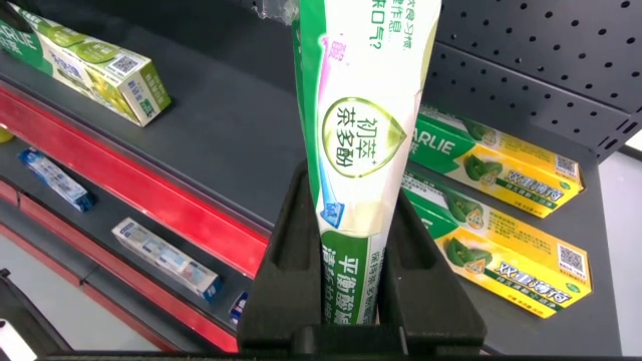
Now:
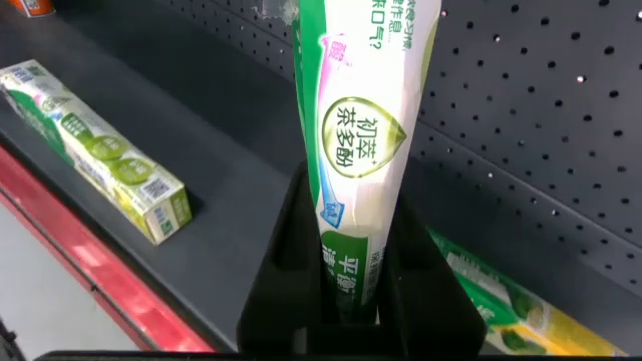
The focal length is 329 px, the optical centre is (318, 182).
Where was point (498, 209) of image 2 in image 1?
[454, 90]
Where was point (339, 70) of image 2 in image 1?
on the gripper
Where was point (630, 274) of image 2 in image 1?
[576, 124]
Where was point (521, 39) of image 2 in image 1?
out of view
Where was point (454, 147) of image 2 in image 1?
hidden
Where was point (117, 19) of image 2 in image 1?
out of view
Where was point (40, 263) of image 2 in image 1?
[22, 266]
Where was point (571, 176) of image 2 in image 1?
[510, 36]
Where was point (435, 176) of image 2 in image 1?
hidden
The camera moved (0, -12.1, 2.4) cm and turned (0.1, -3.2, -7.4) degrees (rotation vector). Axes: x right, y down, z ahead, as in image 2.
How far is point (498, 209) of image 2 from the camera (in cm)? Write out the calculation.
In image 1: (454, 90)
Lens distortion: small
Without the rotation = (454, 90) rotated by (-0.1, 3.2, 7.4) degrees = (487, 108)
Shift in y = 108 - 209 = -101 px
Pixels from centre = 108 - 182 = -74 px
Depth = (focal length · move down - pixels from centre · move ahead) / shift = (329 · (-12.1) - (-74) · 2.4) / (-101) = (-3980.9 - (-177.6)) / (-101) = -3803.3 / (-101) = 37.7 cm
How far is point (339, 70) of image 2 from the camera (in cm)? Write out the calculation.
In image 1: it moves with the camera, so can't triangulate
Depth ≈ 5.9 cm
